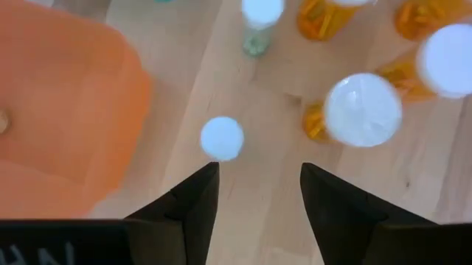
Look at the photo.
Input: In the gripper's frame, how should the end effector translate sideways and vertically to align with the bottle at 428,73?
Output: To center the bottle at 428,73 on the tool axis, the gripper moves 11.0 centimetres right and 4.1 centimetres up.
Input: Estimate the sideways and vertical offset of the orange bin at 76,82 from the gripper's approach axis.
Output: The gripper should go 15.2 centimetres left and 2.8 centimetres up.
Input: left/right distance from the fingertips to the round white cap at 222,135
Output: About 2.0 centimetres left.
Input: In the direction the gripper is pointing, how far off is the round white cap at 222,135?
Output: 4.1 centimetres ahead.
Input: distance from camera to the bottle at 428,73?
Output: The depth is 14.9 centimetres.
